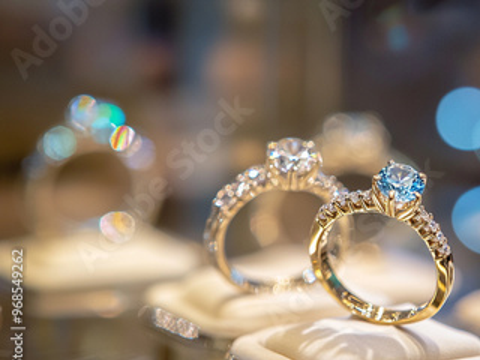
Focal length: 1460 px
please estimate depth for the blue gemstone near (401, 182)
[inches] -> approximately 8.2 in
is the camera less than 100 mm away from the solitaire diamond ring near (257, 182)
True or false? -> false
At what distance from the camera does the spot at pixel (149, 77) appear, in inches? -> approximately 12.4 in
